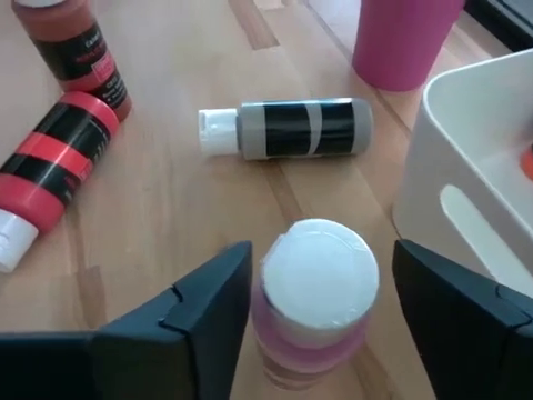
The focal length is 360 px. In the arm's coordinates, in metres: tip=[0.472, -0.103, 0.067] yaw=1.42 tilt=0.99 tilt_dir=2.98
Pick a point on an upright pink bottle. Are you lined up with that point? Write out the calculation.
Upright pink bottle: pixel (312, 299)
Going straight down, the gripper lands at: (331, 258)
Gap right in the image ≈ -0.007 m
Gap up in the image ≈ -0.019 m
Image right, in the arm's axes = (cos(yaw), sin(yaw)) = (cos(1.42), sin(1.42)) = (0.150, 0.989)
Image up, in the arm's axes = (-sin(yaw), cos(yaw)) = (-0.989, 0.150)
Move = gap right × image right + gap up × image up = -0.007 × (0.150, 0.989) + (-0.019) × (-0.989, 0.150) = (0.018, -0.010) m
New position = tip + move = (0.472, -0.103) + (0.018, -0.010) = (0.490, -0.113) m
Length of the move = √(0.018² + (-0.010)²) = 0.021 m
Lined up (within 0.02 m)? 0.021 ≥ 0.02, so no
